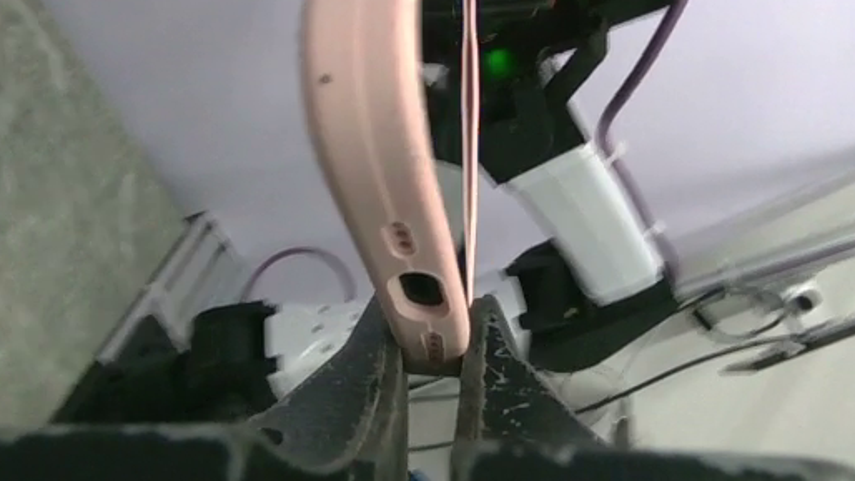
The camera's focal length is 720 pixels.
With respect to the gripper tips, the lateral displacement of the pink phone case at [361, 77] is 5 mm to the left.
The z-distance from the camera to the pink phone case at [361, 77] is 71 mm.
